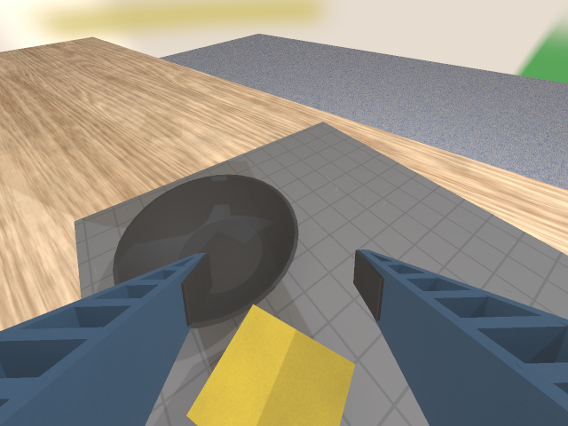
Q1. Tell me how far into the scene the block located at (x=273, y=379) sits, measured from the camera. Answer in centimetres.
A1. 9.0

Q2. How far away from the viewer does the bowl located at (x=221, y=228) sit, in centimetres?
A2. 21.3

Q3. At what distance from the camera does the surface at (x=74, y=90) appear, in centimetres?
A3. 48.1

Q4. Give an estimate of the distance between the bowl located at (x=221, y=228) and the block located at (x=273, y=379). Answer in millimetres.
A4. 148

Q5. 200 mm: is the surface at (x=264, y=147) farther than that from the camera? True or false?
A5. true

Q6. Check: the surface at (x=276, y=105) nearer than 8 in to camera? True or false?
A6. false

